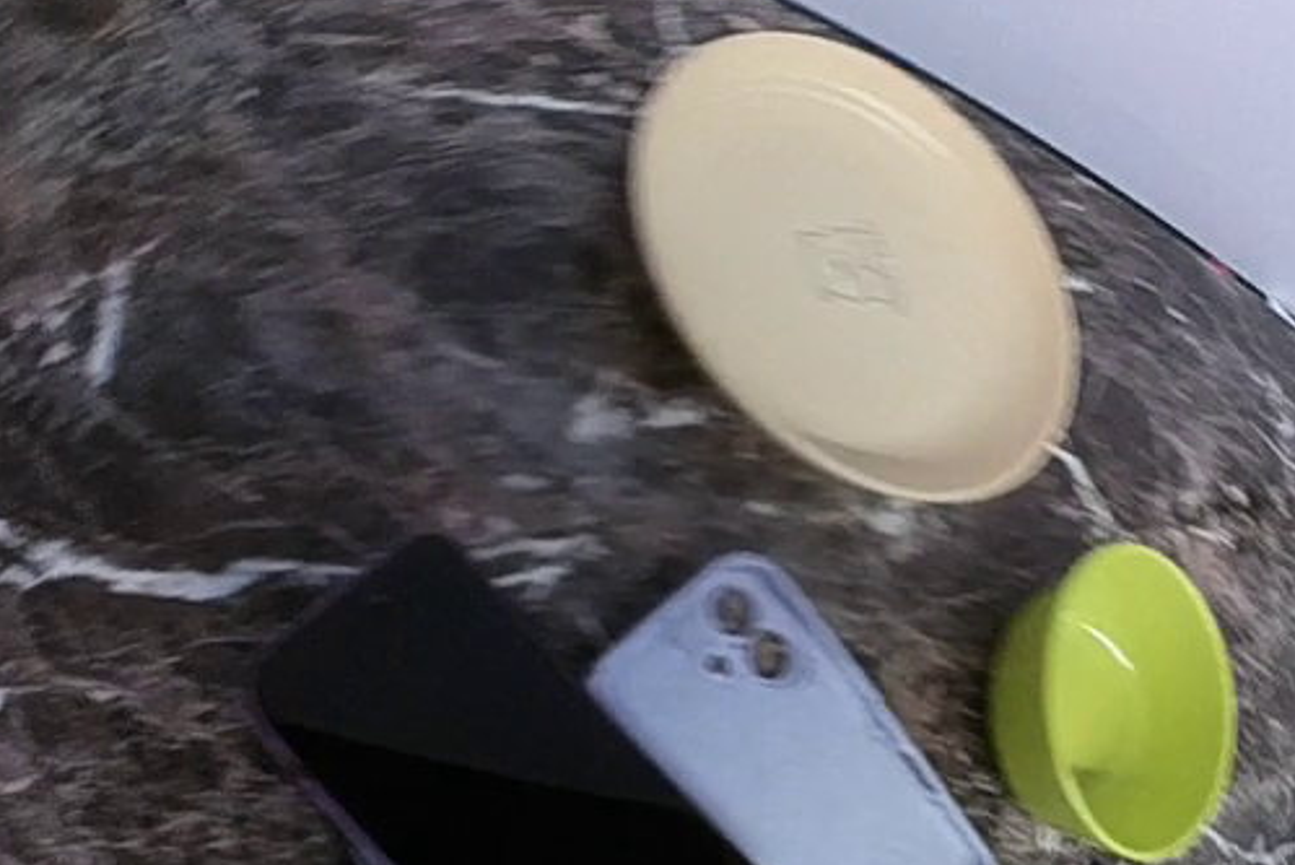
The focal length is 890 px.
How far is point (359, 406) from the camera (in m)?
0.235
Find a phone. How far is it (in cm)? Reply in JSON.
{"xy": [463, 762], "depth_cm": 19.3}
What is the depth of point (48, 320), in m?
0.194
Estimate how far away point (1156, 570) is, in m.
0.309
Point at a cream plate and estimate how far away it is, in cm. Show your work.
Position in the image: (849, 255)
Edges: (672, 66), (1039, 466)
Apparent size = sqrt((1039 - 672)**2 + (466 - 66)**2) = 543 px
Real size ~ 19.9 cm
Distance from the camera = focal length * real size / apparent size = 890 * 19.9 / 543 = 32.6 cm
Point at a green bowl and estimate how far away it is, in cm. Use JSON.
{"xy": [1114, 707], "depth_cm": 32.6}
